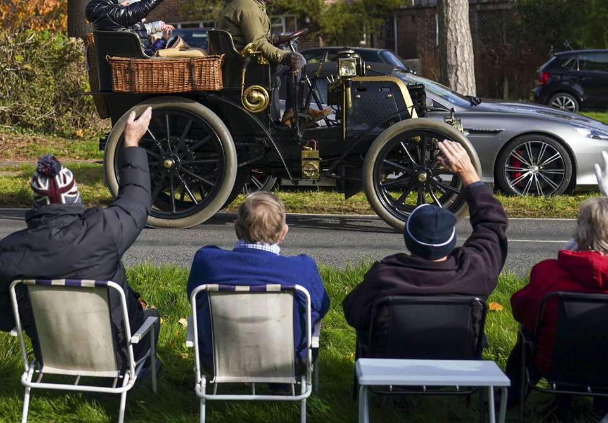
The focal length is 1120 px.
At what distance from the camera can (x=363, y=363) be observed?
4.62 meters

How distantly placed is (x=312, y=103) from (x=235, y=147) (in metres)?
0.82

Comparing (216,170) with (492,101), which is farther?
(492,101)

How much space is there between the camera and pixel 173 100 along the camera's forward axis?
33.5ft

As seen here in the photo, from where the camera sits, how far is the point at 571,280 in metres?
5.01

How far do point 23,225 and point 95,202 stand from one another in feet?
4.55

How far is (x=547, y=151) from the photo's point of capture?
40.8 feet

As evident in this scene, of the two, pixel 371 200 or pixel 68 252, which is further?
pixel 371 200

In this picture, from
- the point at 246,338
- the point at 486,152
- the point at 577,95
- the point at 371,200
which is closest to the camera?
the point at 246,338

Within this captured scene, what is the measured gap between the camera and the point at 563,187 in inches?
491

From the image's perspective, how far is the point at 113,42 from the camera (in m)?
10.0

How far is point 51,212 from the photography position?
4.92m

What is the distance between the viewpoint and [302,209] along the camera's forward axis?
12.7 meters

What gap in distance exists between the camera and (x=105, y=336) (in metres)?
4.83

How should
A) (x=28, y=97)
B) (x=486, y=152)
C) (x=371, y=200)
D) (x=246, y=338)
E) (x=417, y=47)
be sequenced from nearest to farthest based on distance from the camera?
(x=246, y=338)
(x=371, y=200)
(x=486, y=152)
(x=28, y=97)
(x=417, y=47)

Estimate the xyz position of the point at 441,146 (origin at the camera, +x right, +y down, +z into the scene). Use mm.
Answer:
(643, -303, 5229)

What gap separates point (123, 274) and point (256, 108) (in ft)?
16.3

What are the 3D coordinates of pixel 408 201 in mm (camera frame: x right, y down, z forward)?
(1091, -110, 11688)

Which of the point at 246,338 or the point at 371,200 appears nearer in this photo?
the point at 246,338

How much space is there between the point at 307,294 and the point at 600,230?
4.36 ft

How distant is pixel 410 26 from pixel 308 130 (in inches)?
1323

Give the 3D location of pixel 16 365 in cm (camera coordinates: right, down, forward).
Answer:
(-153, 82, 599)

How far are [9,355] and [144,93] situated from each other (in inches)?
177
